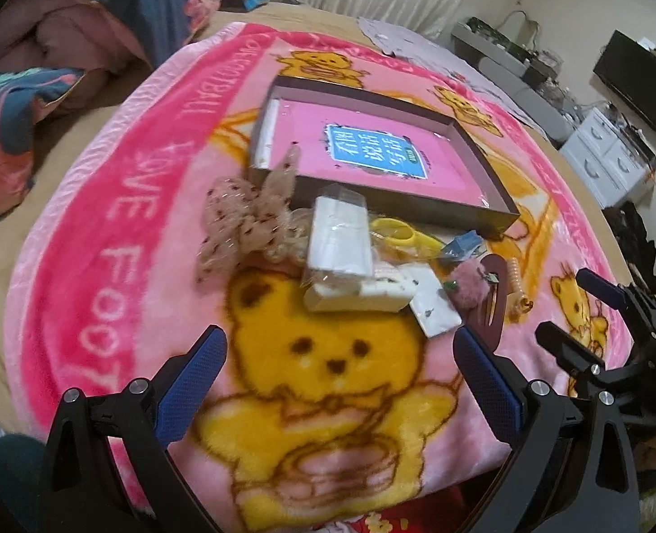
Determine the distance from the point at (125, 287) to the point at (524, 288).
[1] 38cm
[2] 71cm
1
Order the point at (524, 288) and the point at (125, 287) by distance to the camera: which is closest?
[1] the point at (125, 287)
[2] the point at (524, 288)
1
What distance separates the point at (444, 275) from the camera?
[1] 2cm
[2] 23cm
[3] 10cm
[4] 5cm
2
